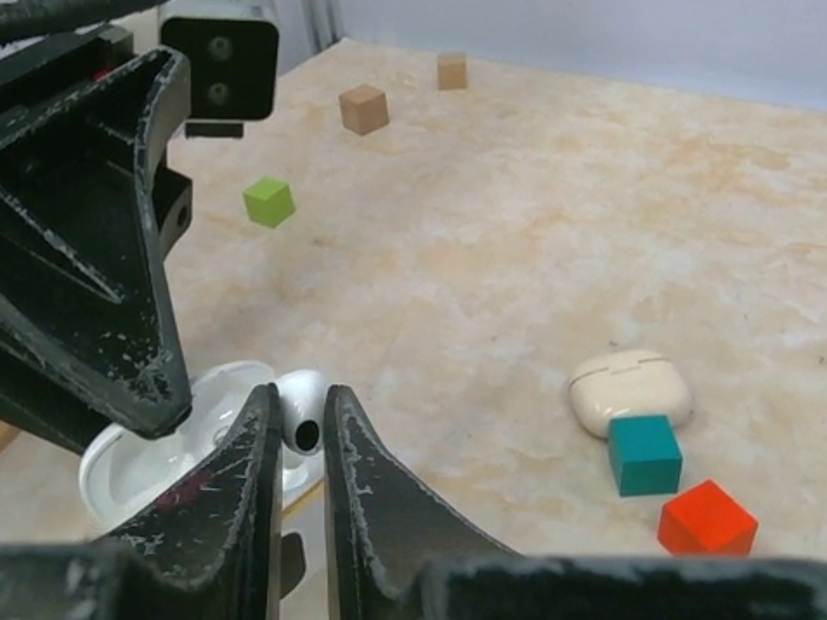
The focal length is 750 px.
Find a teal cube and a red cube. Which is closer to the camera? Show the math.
Teal cube: pixel (644, 440), depth ≈ 32.6 cm
Red cube: pixel (709, 527), depth ≈ 29.0 cm
Comparison: 29.0 < 32.6
Closer to the camera: red cube
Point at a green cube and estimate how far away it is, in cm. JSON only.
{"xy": [271, 200], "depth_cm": 55.0}
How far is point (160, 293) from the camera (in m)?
0.18
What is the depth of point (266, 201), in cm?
54.8
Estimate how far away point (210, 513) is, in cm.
8.5
